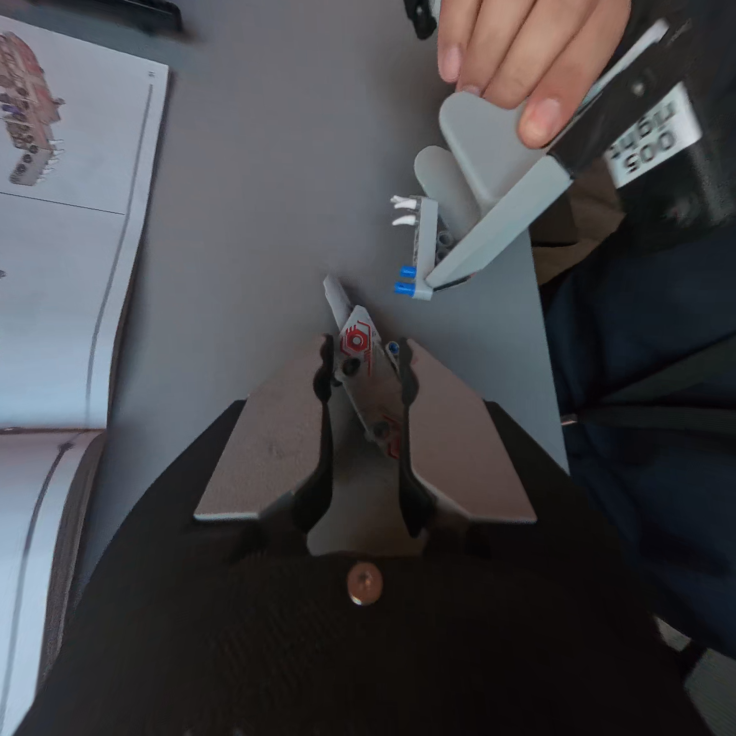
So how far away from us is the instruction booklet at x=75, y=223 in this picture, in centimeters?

13.3

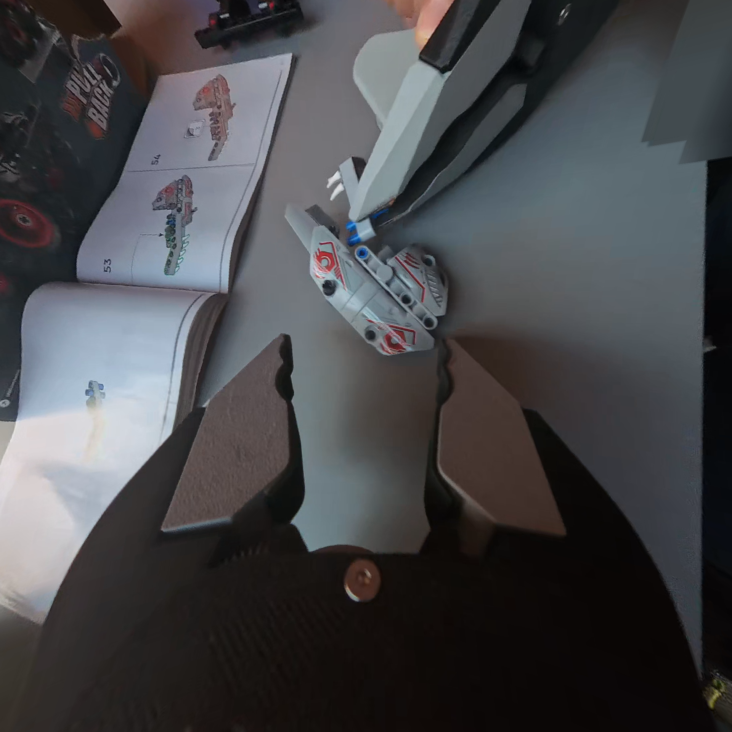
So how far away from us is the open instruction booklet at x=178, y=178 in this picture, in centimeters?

22.5

